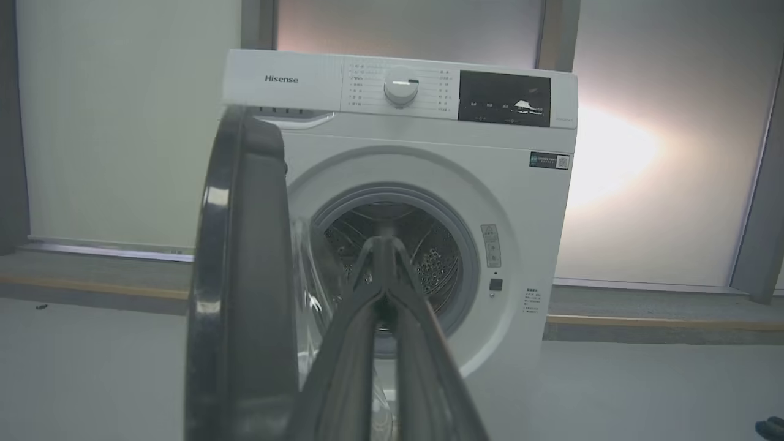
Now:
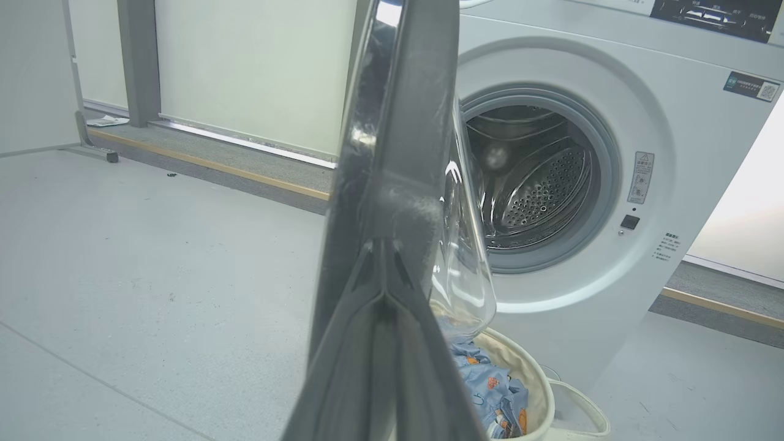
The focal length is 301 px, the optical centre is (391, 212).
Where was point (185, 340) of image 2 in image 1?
out of view
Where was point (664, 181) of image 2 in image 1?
[510, 245]
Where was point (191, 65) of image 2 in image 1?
[66, 180]
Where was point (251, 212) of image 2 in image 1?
[142, 335]
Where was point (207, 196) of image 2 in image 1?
[87, 327]
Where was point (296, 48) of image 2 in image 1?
[185, 151]
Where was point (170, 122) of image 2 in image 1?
[43, 244]
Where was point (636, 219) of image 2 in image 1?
[499, 281]
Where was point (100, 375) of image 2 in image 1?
out of view
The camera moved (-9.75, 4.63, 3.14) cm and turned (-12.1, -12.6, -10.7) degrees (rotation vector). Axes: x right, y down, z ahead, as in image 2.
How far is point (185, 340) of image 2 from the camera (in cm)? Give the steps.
Match in image 1: out of view, so can't triangulate
Depth by eye ~ 62.8 cm
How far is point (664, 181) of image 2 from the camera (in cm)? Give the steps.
Match in image 1: (510, 245)
Lens distortion: too large to triangulate
Depth by eye ~ 42.9 cm
